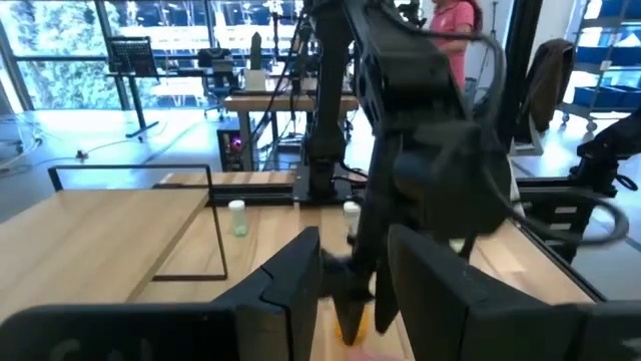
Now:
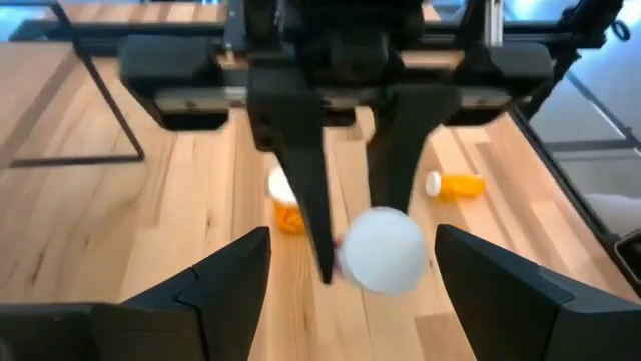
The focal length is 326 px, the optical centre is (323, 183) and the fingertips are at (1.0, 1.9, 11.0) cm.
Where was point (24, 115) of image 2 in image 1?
[171, 240]
